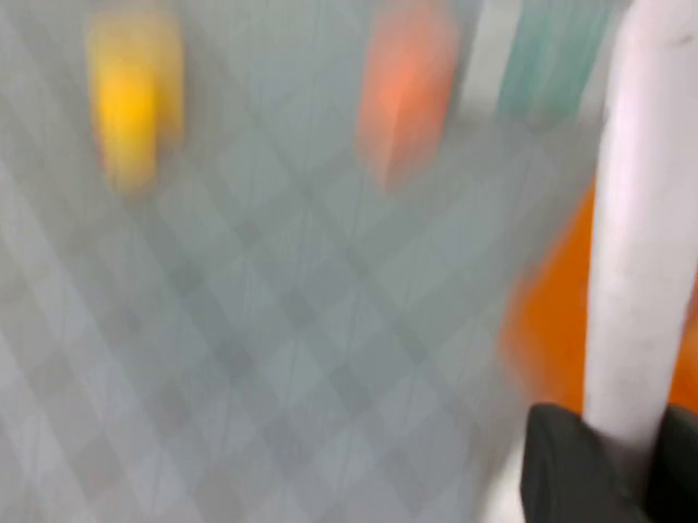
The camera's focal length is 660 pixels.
Give the 3D distance separating the surface at (x=230, y=104) and the surface at (x=289, y=192).
0.066 metres.
Guess how far the surface at (x=329, y=264) is from the lens.
0.361 metres.
How far from the camera would you say the surface at (x=206, y=254) is?
0.361 metres.
How far does the camera sit from the surface at (x=261, y=240)?
0.364 metres.
Any idea how far the surface at (x=382, y=363) is from the surface at (x=261, y=240)?
0.095 metres.
